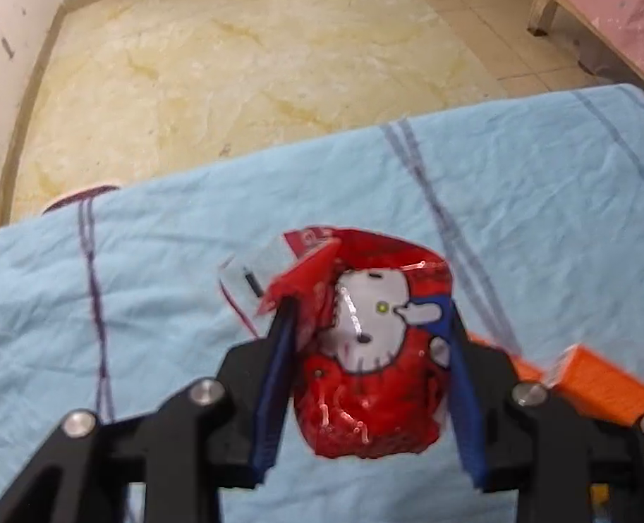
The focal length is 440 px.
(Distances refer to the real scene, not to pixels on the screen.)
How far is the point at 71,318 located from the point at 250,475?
0.19 meters

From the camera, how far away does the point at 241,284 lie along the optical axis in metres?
0.12

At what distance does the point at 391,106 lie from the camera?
133.1cm

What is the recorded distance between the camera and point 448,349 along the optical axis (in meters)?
0.10

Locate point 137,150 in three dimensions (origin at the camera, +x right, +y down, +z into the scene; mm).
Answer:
(-608, -344, 1298)

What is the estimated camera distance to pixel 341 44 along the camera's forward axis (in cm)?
150.4

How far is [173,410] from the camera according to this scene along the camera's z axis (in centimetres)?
7.7

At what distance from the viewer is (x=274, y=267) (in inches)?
4.45

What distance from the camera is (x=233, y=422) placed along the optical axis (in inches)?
3.07

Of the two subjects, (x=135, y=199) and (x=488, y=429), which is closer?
(x=488, y=429)

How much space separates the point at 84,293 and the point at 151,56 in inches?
65.38

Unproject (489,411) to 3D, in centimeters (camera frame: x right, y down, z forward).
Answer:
(3.1, 2.9, 7.5)

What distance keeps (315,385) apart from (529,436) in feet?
0.17

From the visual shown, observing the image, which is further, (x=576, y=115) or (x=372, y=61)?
(x=372, y=61)

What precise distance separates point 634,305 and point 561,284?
0.168 feet

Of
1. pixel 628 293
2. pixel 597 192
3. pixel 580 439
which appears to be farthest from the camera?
pixel 597 192

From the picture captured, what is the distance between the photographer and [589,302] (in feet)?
0.68
